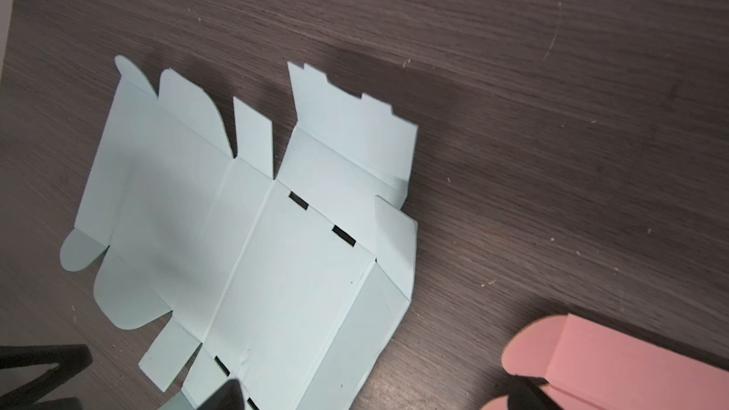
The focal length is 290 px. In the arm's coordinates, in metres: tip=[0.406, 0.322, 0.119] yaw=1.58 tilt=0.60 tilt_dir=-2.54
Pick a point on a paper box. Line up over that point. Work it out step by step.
Paper box: pixel (277, 266)
Going straight down, the gripper lands at: (430, 313)
Error right in the picture ≈ -0.116 m
Error up in the picture ≈ 0.025 m
Picture right, in the arm's axes = (cos(yaw), sin(yaw)) = (cos(1.58), sin(1.58)) = (-0.009, 1.000)
Picture up, in the arm's axes = (-sin(yaw), cos(yaw)) = (-1.000, -0.009)
Move = error right × picture right + error up × picture up = -0.116 × (-0.009, 1.000) + 0.025 × (-1.000, -0.009) = (-0.024, -0.116) m
Goal = tip + move = (0.406, 0.322) + (-0.024, -0.116) = (0.382, 0.206) m
Distance to move = √((-0.024)² + (-0.116)²) = 0.118 m
Lined up to begin with (within 0.02 m)? 0.118 ≥ 0.02, so no
